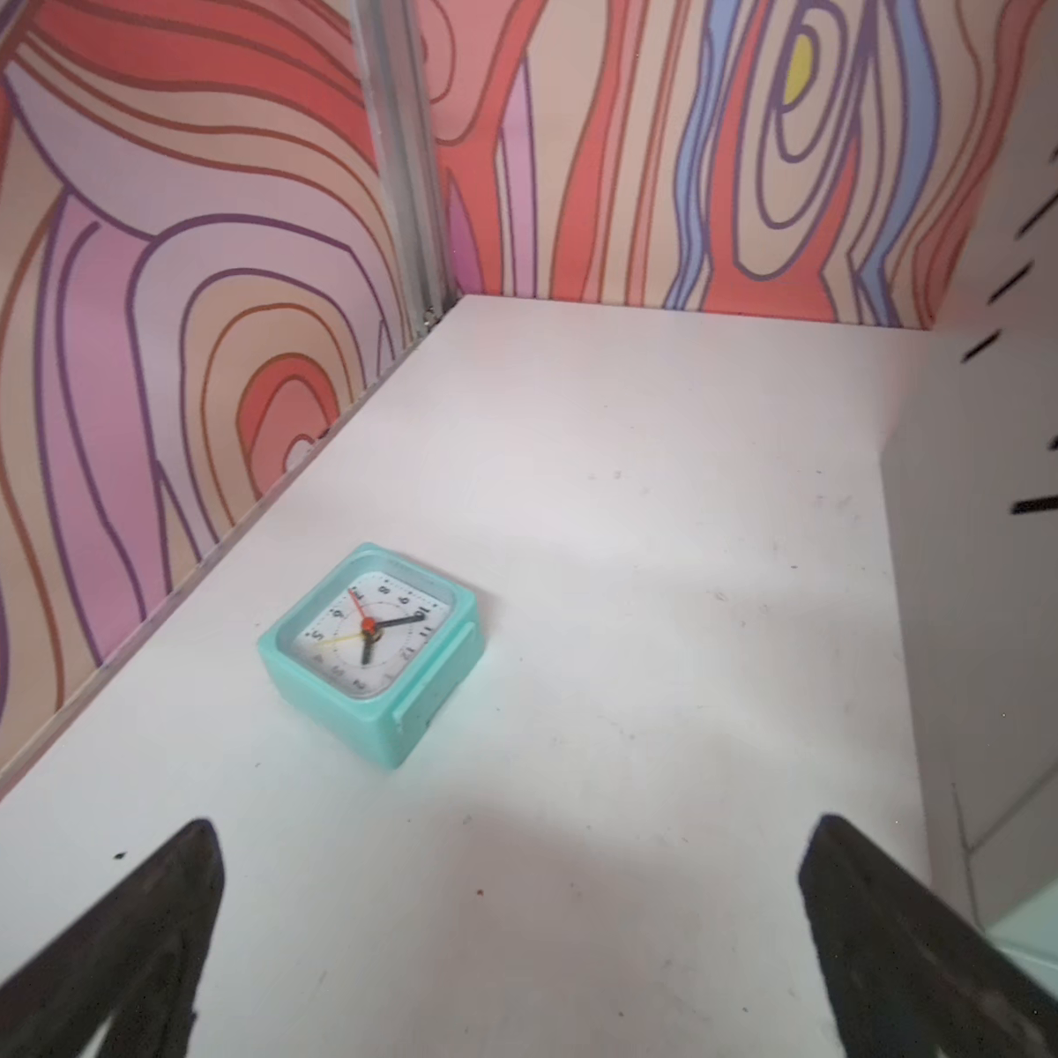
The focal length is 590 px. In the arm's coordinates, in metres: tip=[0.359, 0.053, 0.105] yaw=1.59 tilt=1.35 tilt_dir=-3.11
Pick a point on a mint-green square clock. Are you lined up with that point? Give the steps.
Mint-green square clock: at (371, 653)
Going straight down, the gripper lands at: (529, 1027)
Offset right in the picture ~ -0.051 m
Offset up in the picture ~ 0.093 m
Picture right, in the arm's axes = (cos(yaw), sin(yaw)) = (cos(1.59), sin(1.59)) = (-0.019, 1.000)
Picture up, in the arm's axes = (-sin(yaw), cos(yaw)) = (-1.000, -0.019)
Move = offset right * picture right + offset up * picture up = -0.051 * (-0.019, 1.000) + 0.093 * (-1.000, -0.019) = (-0.092, -0.053) m
Target = tip + move = (0.359, 0.053) + (-0.092, -0.053) = (0.267, 0.000) m
Distance to move = sqrt((-0.092)**2 + (-0.053)**2) = 0.106 m
Lined up (within 0.02 m)? 0.106 >= 0.02, so no
